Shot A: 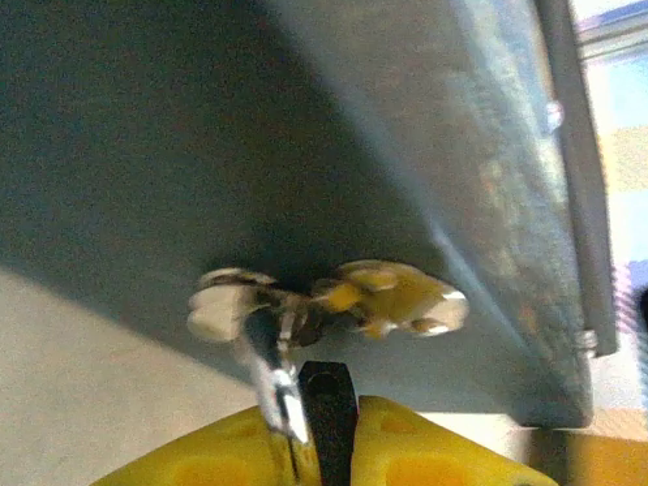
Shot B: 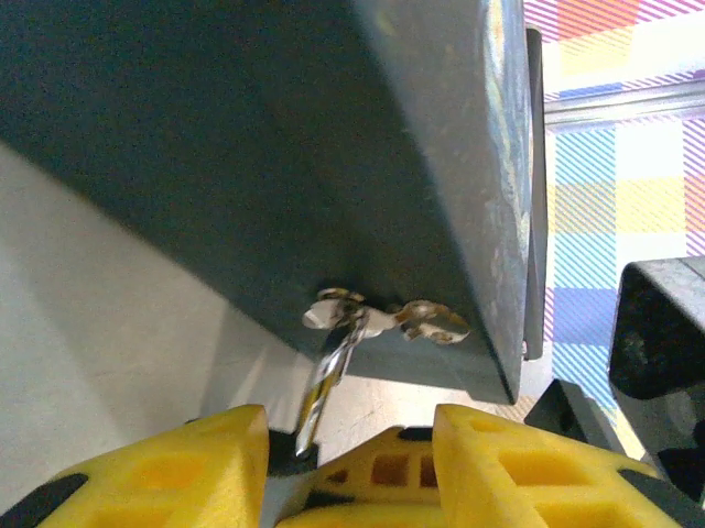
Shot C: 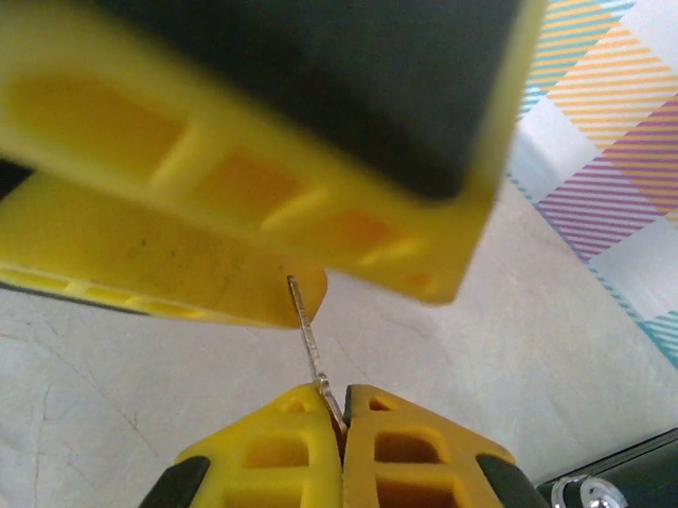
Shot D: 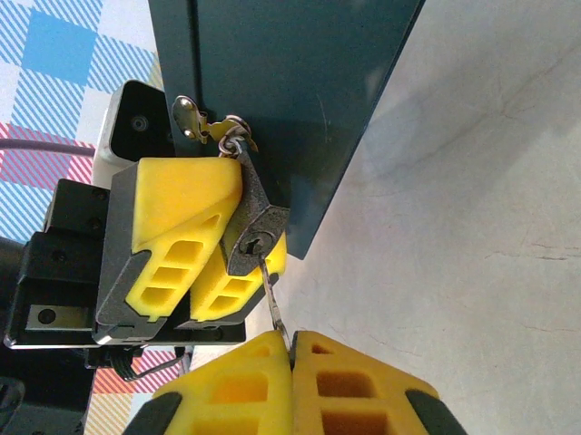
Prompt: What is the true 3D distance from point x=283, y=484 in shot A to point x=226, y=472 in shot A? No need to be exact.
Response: 1 centimeter

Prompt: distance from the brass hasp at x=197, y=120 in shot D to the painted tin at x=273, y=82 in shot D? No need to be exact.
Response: 4 centimeters

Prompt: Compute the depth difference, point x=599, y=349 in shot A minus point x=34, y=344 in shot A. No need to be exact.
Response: 34 centimeters

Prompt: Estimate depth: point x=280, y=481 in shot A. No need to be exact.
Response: 6 centimeters

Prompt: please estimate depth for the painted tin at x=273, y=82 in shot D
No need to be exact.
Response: 11 centimeters

